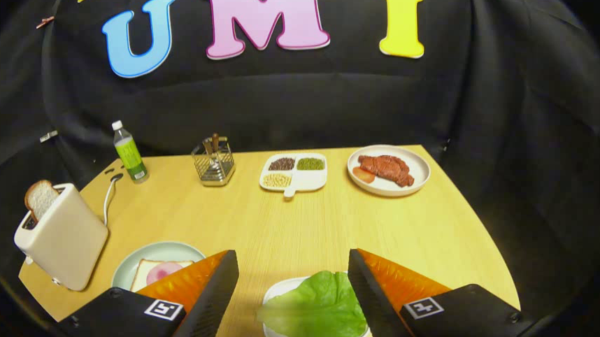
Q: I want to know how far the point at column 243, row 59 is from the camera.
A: 57.4 cm
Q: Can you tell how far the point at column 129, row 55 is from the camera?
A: 52.0 cm
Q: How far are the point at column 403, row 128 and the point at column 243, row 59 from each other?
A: 57.1 cm
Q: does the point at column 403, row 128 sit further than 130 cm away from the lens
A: no
